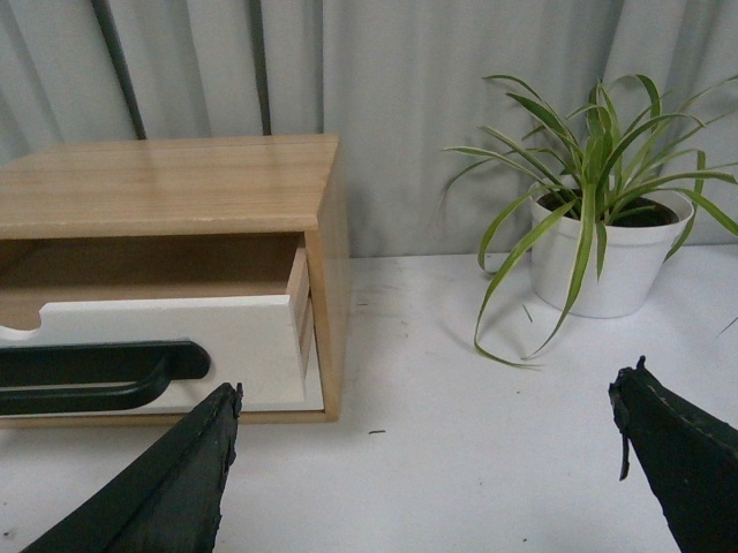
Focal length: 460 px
Quick one: lateral offset from the jaws to the black handle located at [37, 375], in cm? Use a full sentence.
Answer:
The lateral move that lines the hand up with the black handle is 20.7 centimetres to the left.
how far ahead of the gripper tips is the black handle along its axis
(in cm) Use a full sentence.
Answer:
The approach-axis offset between the TCP and the black handle is 13.1 centimetres.
